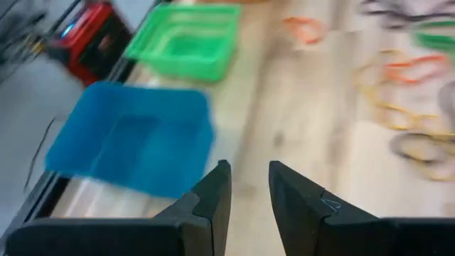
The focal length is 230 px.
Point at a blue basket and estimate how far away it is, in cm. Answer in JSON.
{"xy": [133, 142], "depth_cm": 33.5}
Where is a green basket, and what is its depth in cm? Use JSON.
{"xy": [182, 43], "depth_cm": 40.9}
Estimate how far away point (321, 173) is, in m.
0.263
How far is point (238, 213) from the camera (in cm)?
26.2
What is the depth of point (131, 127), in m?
0.348
